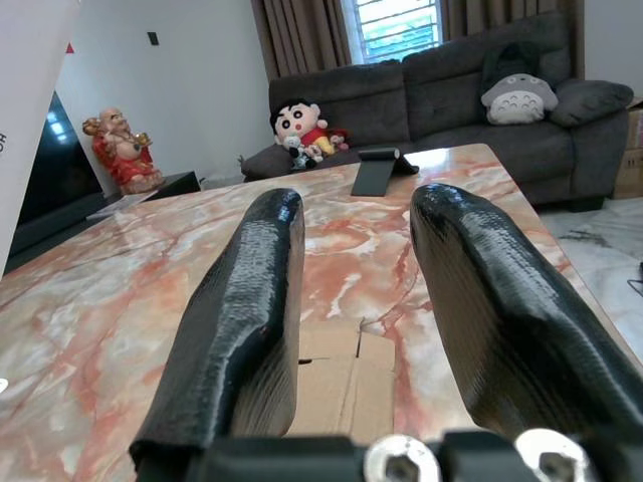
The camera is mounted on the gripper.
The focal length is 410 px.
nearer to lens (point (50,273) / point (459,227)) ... Point (459,227).
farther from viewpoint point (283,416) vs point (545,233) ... Point (545,233).
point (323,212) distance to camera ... 62 centimetres.
